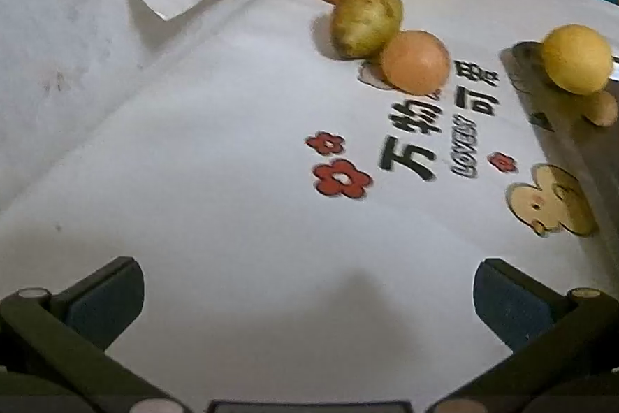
Q: When the yellow fruit at (576, 59) is spotted after the green-yellow fruit at (366, 19) during a straight side-to-side glance across the photo, toward which side, right or left, is the glance moving?
A: right
Q: If the robot shifts sideways to the camera's left, does it go away from or toward the orange-tan fruit at (415, 61)?
A: away from
Q: In image pixel coordinates, with x growing rightward, does the orange-tan fruit at (415, 61) have a larger x value than the yellow fruit at (576, 59)?
A: no
